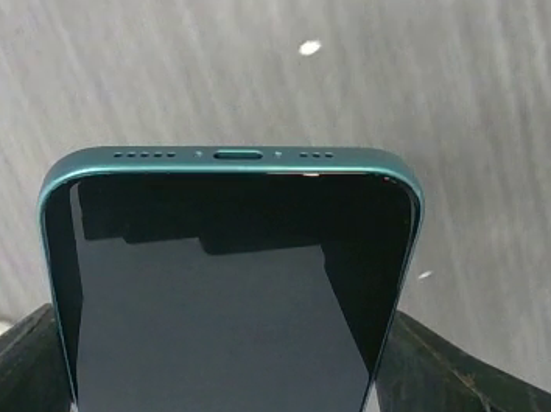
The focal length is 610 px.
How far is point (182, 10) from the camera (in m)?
0.194
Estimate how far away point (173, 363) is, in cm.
13.0
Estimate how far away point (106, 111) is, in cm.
22.8
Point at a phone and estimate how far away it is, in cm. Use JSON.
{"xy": [226, 279], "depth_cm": 11.6}
